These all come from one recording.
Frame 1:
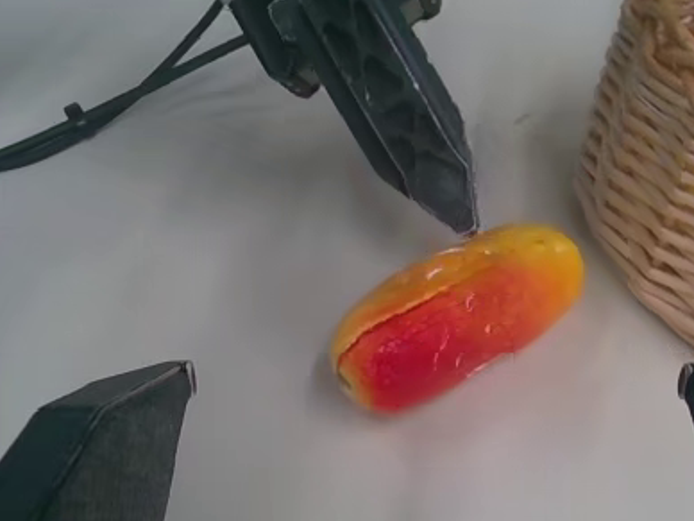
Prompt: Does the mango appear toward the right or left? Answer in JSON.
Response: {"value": "right"}

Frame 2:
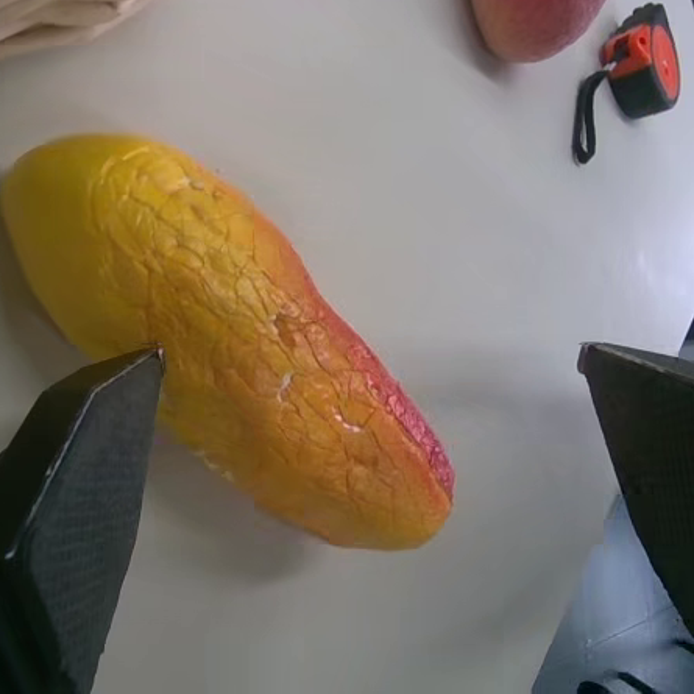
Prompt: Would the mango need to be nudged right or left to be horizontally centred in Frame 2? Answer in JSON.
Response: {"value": "right"}

